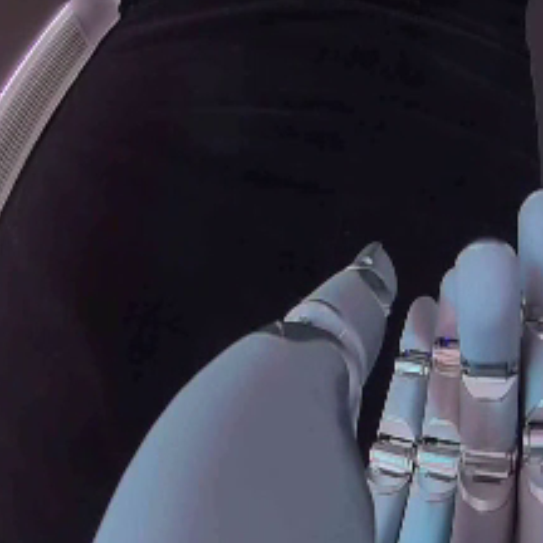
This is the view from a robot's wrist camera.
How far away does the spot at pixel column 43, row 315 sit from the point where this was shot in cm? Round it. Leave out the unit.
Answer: 90
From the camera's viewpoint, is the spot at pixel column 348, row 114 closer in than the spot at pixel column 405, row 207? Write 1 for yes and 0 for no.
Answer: 0
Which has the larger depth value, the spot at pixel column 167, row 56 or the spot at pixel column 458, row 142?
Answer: spot at pixel column 167, row 56
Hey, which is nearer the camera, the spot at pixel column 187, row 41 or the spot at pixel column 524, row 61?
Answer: spot at pixel column 524, row 61
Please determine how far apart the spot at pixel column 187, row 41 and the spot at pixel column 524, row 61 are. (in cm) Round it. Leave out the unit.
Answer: 113
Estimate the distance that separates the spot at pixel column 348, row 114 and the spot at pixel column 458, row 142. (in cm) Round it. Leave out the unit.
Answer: 28
